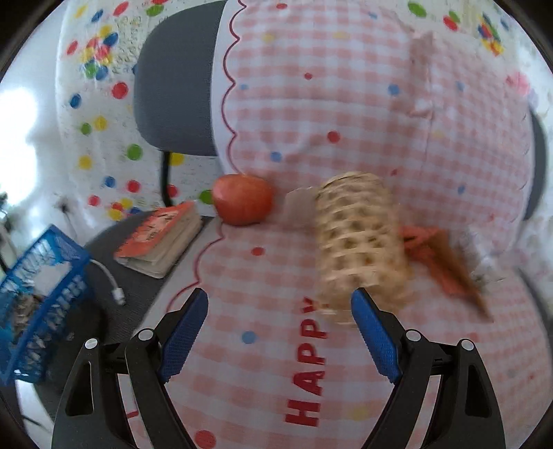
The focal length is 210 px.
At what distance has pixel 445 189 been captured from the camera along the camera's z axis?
0.239 metres

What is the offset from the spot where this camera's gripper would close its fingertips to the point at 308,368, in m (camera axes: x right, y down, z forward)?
(0.022, 0.062, 0.003)

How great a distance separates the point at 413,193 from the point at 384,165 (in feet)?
0.229

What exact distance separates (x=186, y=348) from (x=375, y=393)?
131mm

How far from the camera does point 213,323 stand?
163 mm

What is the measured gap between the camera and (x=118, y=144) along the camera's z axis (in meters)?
0.378

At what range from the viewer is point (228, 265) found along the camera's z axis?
22.0 cm

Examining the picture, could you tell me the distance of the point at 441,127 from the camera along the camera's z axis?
0.626 ft

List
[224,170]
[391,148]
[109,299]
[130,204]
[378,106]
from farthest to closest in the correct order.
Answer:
[130,204] > [224,170] > [391,148] > [378,106] > [109,299]

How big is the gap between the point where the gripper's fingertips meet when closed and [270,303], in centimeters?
5.9

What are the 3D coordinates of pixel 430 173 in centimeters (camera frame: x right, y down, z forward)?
(21.3, -8.6, 23.3)

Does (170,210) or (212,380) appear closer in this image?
(212,380)

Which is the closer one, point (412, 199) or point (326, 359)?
point (326, 359)

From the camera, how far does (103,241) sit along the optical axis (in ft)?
0.720

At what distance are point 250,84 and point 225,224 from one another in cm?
18.6

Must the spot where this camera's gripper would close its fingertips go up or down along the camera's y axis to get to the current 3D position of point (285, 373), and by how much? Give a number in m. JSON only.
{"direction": "down", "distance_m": 0.065}

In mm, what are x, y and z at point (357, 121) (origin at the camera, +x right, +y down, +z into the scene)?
(91, -131, 207)

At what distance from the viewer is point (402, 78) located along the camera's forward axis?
0.168 metres

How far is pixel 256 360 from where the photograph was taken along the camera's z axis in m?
0.139

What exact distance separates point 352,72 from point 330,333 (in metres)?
0.270

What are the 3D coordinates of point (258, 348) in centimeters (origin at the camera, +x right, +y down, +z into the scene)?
(-1.5, 8.7, 14.7)

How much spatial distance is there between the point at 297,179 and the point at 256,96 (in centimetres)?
12.2

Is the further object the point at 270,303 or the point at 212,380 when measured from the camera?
the point at 270,303

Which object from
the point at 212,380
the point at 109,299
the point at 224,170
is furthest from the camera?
the point at 224,170

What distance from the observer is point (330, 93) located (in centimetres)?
19.8

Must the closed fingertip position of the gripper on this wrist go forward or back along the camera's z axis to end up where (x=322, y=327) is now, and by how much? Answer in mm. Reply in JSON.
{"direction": "forward", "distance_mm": 30}

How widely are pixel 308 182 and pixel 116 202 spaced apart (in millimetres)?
555
